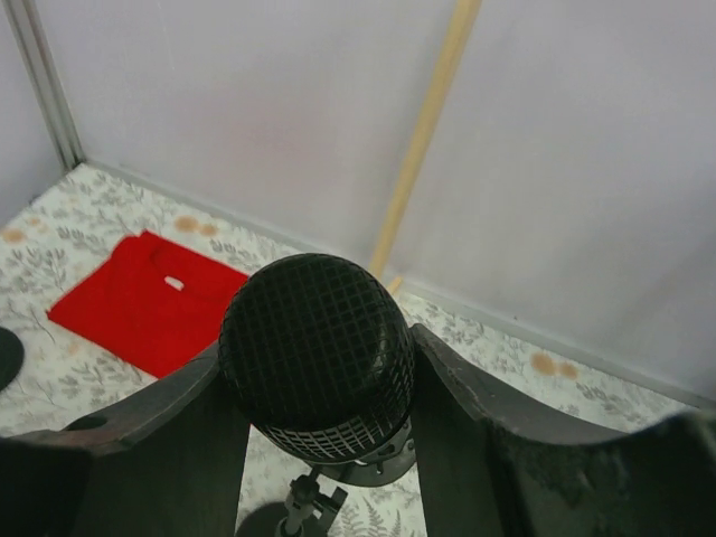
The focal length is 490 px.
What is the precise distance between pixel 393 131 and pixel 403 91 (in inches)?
2.23

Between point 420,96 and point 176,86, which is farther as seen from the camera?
point 176,86

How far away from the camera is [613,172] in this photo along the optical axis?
22.46 inches

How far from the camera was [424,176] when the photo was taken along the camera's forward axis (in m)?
0.656

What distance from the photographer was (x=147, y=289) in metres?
0.671

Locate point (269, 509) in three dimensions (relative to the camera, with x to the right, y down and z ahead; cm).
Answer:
(-10.0, 27.1, 53.4)

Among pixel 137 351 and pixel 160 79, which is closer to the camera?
pixel 137 351

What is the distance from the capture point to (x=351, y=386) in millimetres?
102

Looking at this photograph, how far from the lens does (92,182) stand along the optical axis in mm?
812

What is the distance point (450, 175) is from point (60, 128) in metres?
0.654

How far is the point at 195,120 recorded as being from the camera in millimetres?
711

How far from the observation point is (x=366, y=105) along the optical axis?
0.609 m

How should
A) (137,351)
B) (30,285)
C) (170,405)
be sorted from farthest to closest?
(30,285)
(137,351)
(170,405)

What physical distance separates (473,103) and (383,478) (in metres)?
0.428

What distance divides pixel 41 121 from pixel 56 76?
0.085m

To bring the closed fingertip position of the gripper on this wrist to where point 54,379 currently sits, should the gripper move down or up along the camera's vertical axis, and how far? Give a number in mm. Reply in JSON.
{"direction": "down", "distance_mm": 121}

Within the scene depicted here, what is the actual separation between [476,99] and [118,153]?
61.3cm

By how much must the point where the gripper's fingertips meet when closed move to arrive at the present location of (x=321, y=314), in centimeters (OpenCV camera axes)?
(0.0, -0.9, -3.8)

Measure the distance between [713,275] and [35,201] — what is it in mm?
991

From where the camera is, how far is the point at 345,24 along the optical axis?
1.790 ft

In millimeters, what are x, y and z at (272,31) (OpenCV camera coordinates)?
(-104, -284, 577)

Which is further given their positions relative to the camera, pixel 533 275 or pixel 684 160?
pixel 533 275

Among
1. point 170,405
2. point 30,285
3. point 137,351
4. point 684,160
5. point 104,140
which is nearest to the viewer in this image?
point 170,405

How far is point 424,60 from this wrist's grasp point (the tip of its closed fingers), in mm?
480

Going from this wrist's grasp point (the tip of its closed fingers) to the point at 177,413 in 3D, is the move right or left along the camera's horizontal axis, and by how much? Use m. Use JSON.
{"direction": "left", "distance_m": 0.021}

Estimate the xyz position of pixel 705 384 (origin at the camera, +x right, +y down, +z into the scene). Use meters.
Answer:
(0.528, 0.177, 0.757)

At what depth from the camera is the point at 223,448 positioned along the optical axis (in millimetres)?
99
